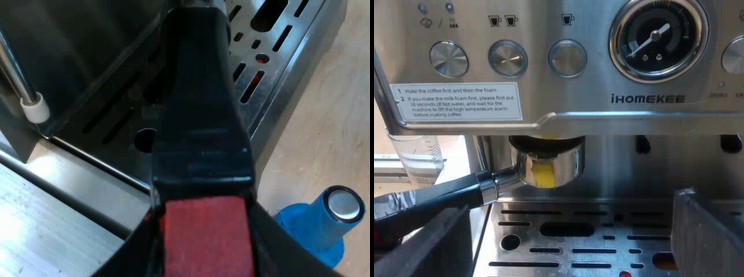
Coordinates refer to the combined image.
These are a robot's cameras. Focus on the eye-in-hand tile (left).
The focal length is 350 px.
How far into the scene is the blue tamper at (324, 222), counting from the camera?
20.6 centimeters
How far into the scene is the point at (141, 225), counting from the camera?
9.6 centimeters
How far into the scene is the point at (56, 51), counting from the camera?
20.5 centimeters
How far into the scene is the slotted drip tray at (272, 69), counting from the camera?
27.2 centimeters
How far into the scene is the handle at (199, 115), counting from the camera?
9.8 centimeters
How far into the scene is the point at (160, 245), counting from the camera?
9.9 centimeters
